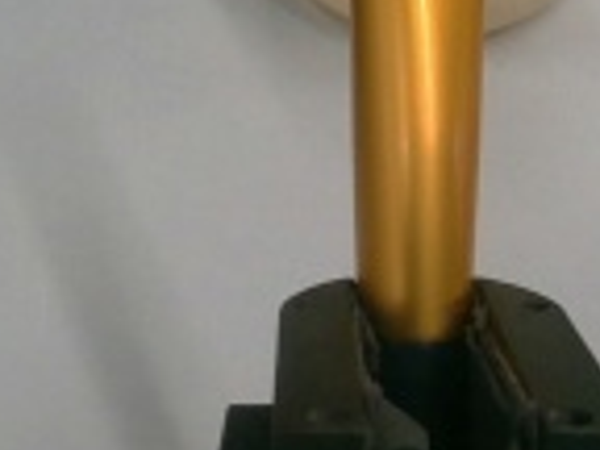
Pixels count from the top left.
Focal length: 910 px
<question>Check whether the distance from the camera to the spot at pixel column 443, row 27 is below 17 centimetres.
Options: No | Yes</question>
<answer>Yes</answer>
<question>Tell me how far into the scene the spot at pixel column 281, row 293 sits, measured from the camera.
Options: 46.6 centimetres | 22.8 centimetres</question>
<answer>22.8 centimetres</answer>
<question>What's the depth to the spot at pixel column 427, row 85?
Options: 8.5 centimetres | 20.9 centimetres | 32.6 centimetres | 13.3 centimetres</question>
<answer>8.5 centimetres</answer>
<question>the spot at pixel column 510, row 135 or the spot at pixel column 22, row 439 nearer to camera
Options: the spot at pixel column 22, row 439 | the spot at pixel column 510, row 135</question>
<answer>the spot at pixel column 22, row 439</answer>
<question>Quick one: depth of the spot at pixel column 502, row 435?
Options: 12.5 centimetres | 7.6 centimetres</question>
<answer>7.6 centimetres</answer>
